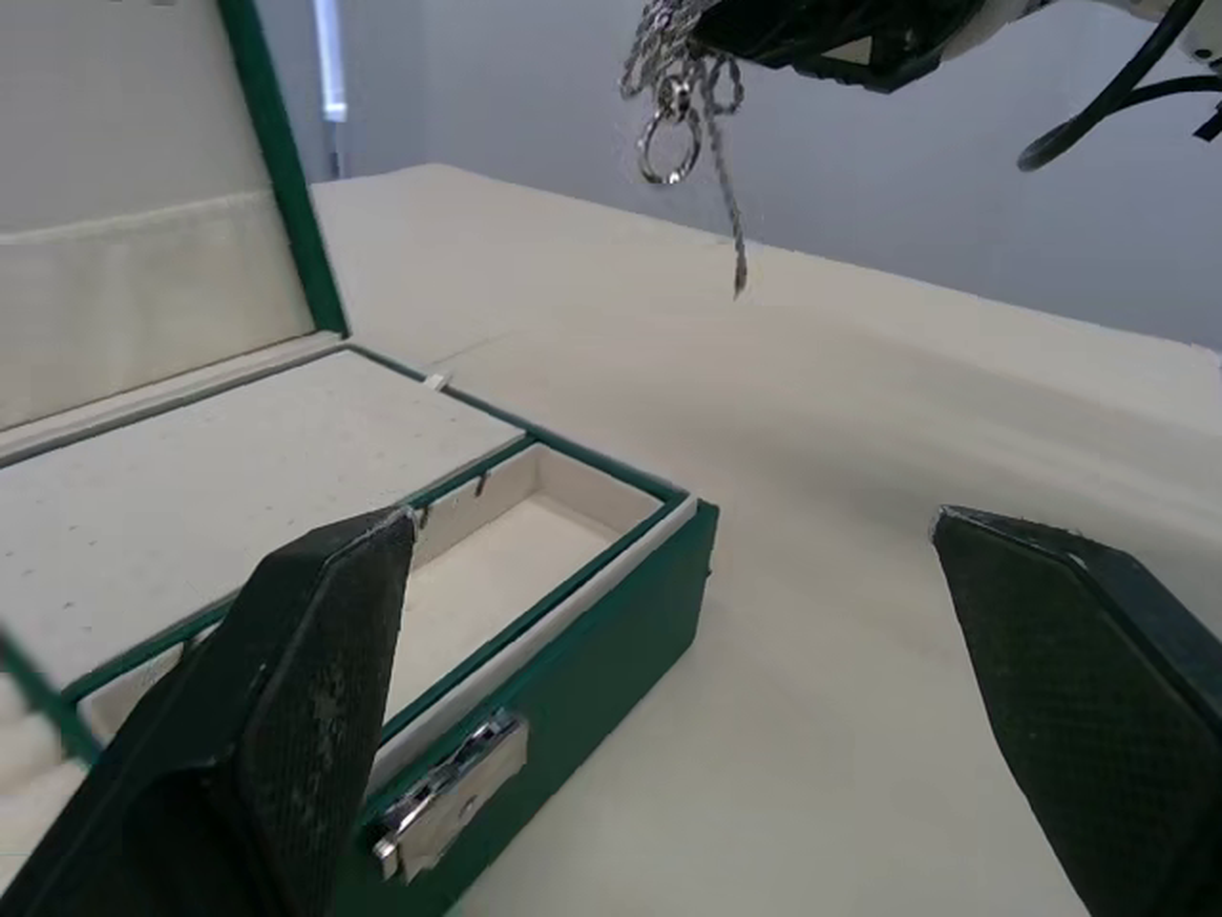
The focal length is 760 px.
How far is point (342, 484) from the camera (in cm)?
21.5
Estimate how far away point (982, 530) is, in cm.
8.9
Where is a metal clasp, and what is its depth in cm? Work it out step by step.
Position in the image: (422, 826)
Opposite edges: (382, 867), (526, 722)
Span in pixels = sqrt((526 - 382)^2 + (867 - 722)^2) = 204 px
Actual span: about 3.6 cm
Depth = focal length * actual span / span in pixels = 760 * 3.6 / 204 = 13.4 cm
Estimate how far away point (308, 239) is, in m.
0.29
